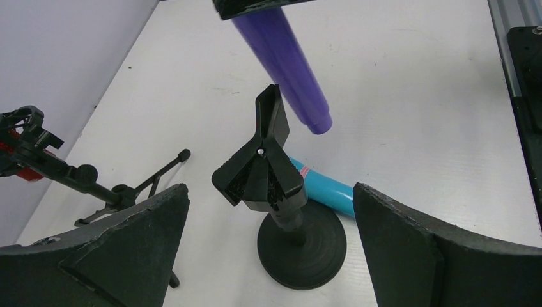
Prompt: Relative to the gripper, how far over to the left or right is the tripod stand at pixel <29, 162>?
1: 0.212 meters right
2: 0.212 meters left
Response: 2: 0.212 meters left

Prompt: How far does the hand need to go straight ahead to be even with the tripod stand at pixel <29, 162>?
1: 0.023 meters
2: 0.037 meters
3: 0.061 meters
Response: 3: 0.061 meters

